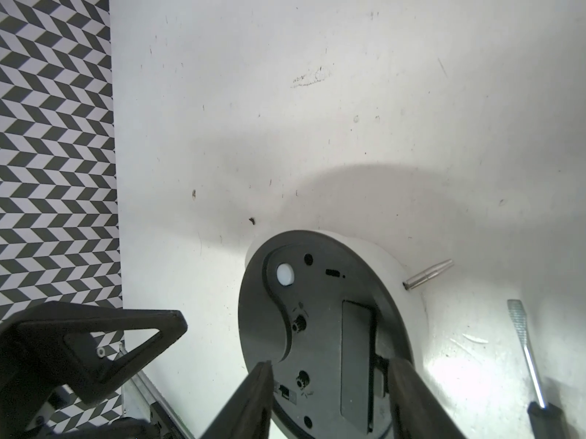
(1) For this image, is pixel (x=527, y=73) less than 20 cm away from the camera? Write 1 for yes and 0 for no.
Solution: 1
(2) How far away does the alarm at (x=326, y=323) sit from the point where this was shot? Use cm.
Solution: 11.7 cm
(3) How much more distant than pixel (x=536, y=78) is pixel (x=84, y=222)? Use cm.
Solution: 40.0 cm
